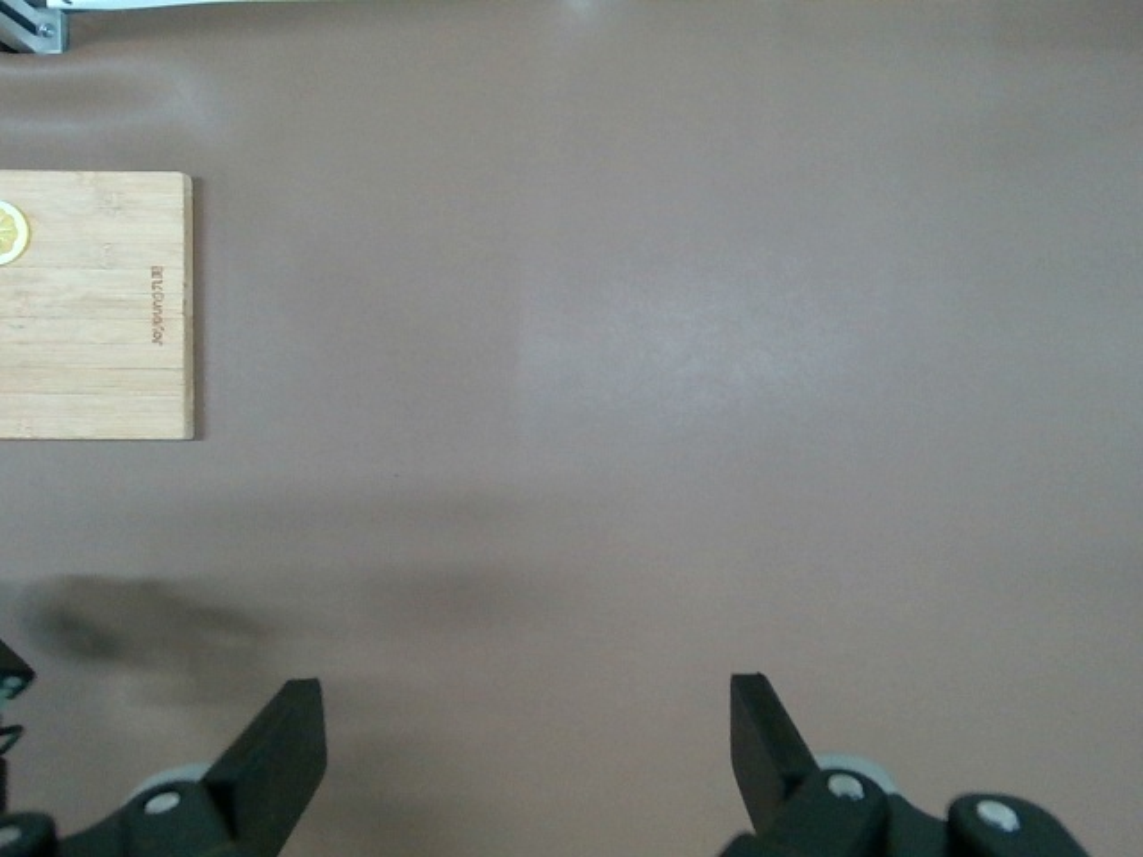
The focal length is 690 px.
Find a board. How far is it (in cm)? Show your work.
Pixel: (97, 320)
Edges: (97, 172), (97, 438)
Apparent span = 438 - 172 = 266 px
Real span ≈ 23.6 cm
Depth = focal length · real span / apparent span = 690 · 23.6 / 266 = 61.2 cm
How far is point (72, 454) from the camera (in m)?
0.628
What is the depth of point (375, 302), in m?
0.626
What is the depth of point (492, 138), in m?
0.621
